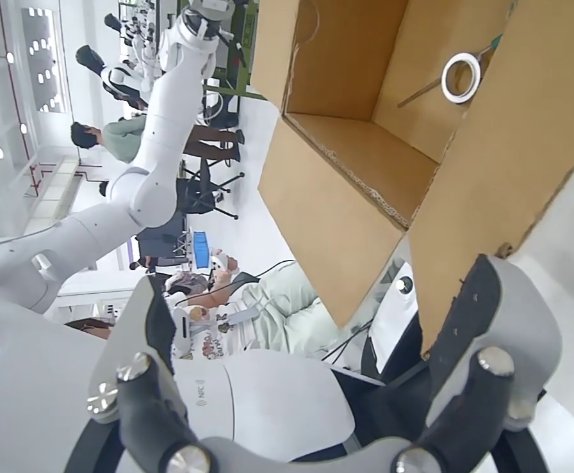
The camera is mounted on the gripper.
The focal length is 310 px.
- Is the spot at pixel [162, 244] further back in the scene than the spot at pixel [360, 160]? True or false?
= true
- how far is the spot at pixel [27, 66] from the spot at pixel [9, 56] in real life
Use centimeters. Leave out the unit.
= 28.9
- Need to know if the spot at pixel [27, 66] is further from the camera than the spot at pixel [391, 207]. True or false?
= true
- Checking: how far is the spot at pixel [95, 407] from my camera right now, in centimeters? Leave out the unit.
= 7.7
